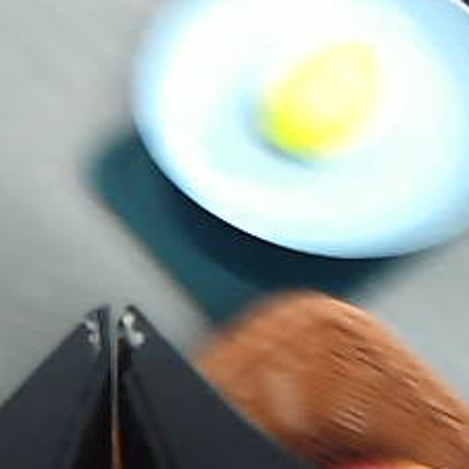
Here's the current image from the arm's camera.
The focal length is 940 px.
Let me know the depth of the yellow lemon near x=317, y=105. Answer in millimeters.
484

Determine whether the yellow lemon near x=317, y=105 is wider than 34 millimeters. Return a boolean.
True

